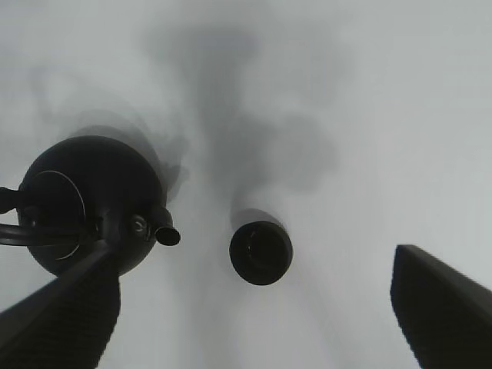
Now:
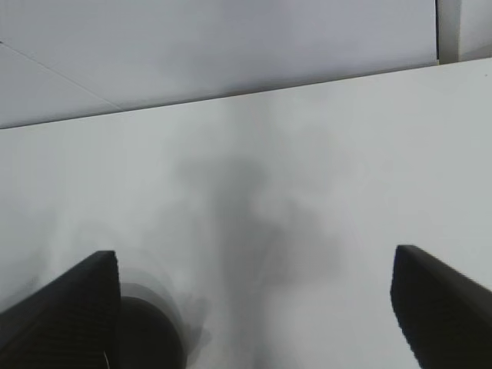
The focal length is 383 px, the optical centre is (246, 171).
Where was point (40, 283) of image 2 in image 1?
[4, 128]
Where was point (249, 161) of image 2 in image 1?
out of view
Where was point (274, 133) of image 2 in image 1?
out of view
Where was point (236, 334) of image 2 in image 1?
[215, 171]
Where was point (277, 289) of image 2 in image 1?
[257, 124]
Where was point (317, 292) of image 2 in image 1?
[300, 125]
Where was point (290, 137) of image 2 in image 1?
out of view
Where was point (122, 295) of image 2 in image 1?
[93, 137]
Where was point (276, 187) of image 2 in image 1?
[257, 8]
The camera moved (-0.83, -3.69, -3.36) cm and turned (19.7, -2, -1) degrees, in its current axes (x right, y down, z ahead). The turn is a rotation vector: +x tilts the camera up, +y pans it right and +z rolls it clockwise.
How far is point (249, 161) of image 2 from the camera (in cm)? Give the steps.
Match in image 1: out of view, so can't triangulate
Depth by eye ≈ 42.2 cm
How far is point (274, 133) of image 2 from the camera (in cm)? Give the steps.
Match in image 1: out of view, so can't triangulate
Depth by eye ≈ 42.0 cm
